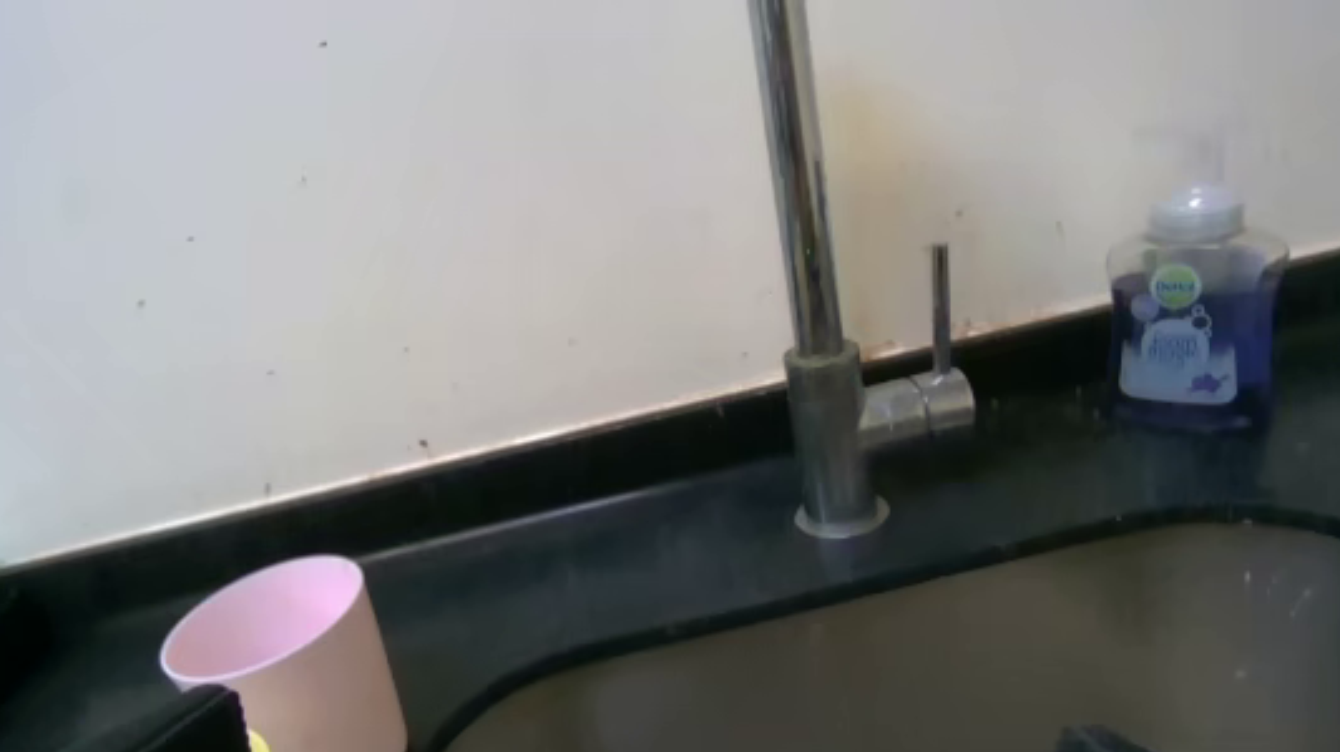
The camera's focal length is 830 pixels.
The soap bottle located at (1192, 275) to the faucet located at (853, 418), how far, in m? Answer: The distance separating the soap bottle located at (1192, 275) and the faucet located at (853, 418) is roughly 0.179 m.
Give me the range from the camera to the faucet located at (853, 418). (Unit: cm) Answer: The distance from the camera to the faucet located at (853, 418) is 37.5 cm.
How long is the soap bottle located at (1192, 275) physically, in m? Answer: Lengthwise, the soap bottle located at (1192, 275) comes in at around 0.117 m.
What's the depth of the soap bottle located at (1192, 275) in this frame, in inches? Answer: In this image, the depth of the soap bottle located at (1192, 275) is roughly 15.3 in.
